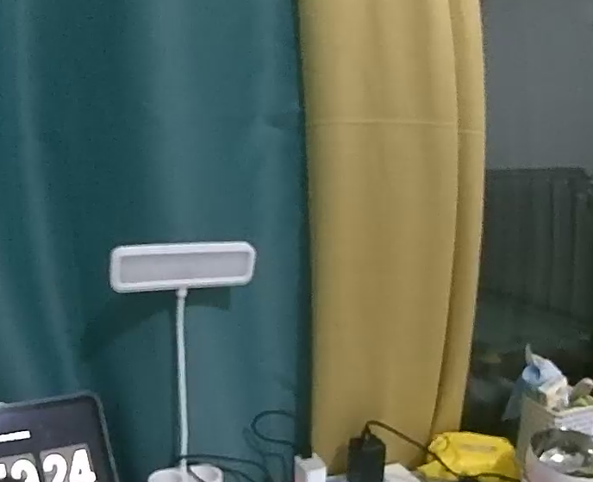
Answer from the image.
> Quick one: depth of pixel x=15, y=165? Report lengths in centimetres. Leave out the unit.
54.4
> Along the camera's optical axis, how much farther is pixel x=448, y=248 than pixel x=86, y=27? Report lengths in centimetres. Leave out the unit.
10.7
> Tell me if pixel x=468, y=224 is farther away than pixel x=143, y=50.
Yep
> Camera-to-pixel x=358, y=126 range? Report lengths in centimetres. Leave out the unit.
60.8
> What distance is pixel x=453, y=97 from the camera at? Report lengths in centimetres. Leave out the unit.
61.5
